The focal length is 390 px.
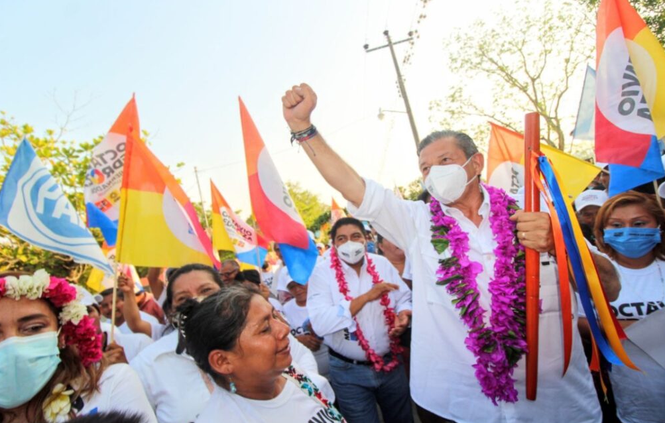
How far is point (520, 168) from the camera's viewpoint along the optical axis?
5.18 metres

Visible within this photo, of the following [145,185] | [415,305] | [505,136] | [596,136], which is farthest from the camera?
[505,136]

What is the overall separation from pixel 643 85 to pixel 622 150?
516 millimetres

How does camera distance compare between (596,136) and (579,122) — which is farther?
(579,122)

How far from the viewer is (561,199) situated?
1680mm

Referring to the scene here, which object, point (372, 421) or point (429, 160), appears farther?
point (372, 421)

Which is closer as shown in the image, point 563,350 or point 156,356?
point 563,350

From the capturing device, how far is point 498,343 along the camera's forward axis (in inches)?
77.3

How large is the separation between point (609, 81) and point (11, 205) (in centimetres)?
508

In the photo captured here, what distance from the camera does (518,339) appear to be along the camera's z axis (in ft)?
6.41

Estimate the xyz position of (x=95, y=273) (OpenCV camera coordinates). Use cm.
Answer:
(-321, 84, 525)

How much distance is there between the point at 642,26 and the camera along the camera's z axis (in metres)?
2.93

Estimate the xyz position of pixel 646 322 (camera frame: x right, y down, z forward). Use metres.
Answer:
(1.86, 0.66, 2.27)

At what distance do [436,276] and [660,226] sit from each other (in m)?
1.60

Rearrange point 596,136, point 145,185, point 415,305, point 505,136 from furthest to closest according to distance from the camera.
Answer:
1. point 505,136
2. point 145,185
3. point 596,136
4. point 415,305

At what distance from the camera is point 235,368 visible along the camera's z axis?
6.11ft

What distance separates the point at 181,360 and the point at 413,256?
157cm

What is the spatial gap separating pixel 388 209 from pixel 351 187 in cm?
29

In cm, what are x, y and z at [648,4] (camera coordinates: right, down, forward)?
(865, -568, 1051)

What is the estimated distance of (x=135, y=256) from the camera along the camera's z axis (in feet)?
11.2

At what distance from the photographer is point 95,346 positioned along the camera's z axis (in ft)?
6.98

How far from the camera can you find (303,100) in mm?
1968

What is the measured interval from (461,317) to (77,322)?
6.74ft
